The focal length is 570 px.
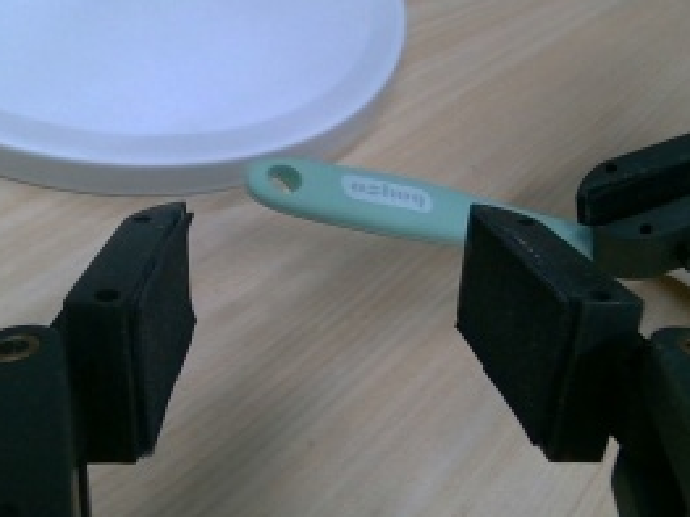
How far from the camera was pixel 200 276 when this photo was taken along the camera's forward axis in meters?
0.145

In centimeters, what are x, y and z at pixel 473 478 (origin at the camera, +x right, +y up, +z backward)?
(3.1, -5.3, -14.2)

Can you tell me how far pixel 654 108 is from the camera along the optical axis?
26.5 centimetres

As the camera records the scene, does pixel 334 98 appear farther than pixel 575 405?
Yes

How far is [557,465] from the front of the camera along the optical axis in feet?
0.498

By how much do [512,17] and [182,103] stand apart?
17.8 cm

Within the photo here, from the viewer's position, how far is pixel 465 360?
159 mm

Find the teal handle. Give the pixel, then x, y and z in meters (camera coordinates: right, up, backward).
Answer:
(365, 198), at (0.005, 0.014, -0.133)

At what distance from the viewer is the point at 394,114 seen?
0.204m

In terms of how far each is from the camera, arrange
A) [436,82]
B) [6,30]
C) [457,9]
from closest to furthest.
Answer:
[6,30] < [436,82] < [457,9]

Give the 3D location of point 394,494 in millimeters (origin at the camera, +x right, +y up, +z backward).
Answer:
(11, -54, -133)

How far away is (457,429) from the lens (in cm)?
14.7

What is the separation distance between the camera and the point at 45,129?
0.139 meters

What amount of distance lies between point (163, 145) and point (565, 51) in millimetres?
200

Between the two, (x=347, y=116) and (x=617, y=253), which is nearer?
(x=617, y=253)

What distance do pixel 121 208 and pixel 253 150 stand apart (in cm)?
3.9

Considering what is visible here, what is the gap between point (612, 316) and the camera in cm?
7.7

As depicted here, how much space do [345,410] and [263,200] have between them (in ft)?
0.180
